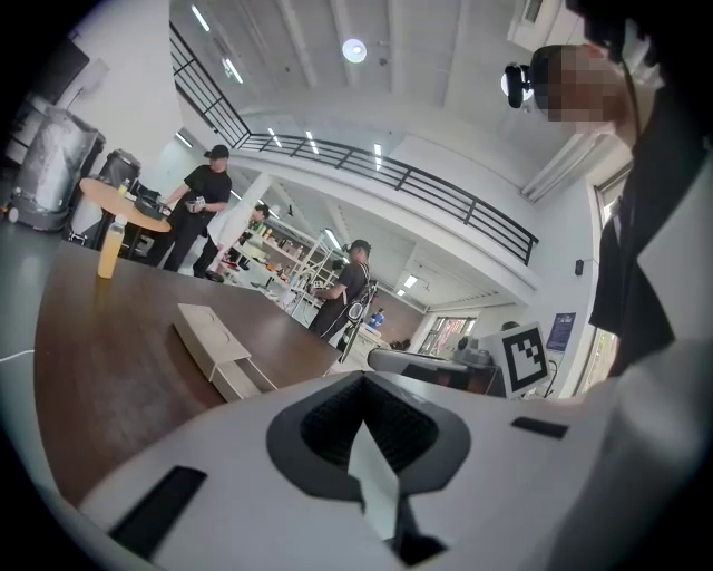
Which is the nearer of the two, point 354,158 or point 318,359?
point 318,359

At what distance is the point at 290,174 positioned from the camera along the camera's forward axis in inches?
106.83

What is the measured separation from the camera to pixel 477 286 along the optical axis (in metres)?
3.04

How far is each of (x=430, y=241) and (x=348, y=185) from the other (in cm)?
157.4

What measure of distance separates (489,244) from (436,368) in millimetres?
2710

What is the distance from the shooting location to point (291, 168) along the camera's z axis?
2.74 meters

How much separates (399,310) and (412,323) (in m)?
0.61

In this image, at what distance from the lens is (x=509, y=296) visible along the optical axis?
2.09 meters

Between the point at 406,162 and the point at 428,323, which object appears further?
the point at 428,323

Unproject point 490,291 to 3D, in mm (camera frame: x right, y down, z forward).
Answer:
(2622, 86, 2875)

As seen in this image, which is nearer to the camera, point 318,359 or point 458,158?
point 318,359

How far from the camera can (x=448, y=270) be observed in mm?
3232

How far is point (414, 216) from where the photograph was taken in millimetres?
2279

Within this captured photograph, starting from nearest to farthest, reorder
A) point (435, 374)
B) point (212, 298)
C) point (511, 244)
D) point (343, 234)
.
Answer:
1. point (435, 374)
2. point (212, 298)
3. point (511, 244)
4. point (343, 234)

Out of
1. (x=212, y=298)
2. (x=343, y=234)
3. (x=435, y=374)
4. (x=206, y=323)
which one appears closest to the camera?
(x=435, y=374)

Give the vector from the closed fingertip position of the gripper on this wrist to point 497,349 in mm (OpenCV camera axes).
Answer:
(131, 10, 27)

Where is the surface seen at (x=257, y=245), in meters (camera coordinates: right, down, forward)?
(-1.864, -0.762, 2.783)

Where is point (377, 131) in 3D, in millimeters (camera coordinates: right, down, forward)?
(419, -3709, 3140)

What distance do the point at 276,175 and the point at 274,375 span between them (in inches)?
142.87

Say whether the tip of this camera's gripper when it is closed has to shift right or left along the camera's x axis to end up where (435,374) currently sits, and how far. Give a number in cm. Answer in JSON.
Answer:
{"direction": "right", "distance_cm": 6.8}

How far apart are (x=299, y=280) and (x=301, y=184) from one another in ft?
5.64

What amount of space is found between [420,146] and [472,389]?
13.623 feet

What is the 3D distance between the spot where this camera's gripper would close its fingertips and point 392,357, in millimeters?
71

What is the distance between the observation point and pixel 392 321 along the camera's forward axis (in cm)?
529.3

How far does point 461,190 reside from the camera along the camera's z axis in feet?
7.91

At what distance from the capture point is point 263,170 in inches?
112.70

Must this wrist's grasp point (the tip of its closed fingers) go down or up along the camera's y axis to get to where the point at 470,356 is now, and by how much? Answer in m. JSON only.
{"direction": "down", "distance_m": 0.024}
